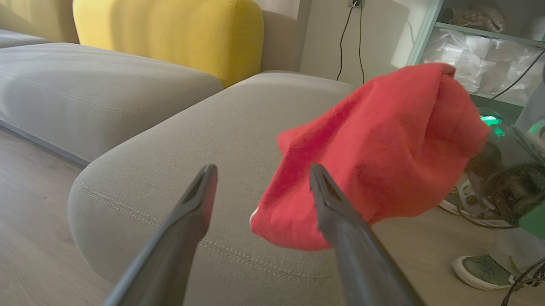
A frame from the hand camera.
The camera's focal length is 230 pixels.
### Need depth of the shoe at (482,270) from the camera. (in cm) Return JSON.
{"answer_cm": 69.3}

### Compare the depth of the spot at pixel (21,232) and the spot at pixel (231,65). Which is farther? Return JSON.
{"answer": "spot at pixel (231,65)"}

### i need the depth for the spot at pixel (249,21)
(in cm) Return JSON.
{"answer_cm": 103.9}

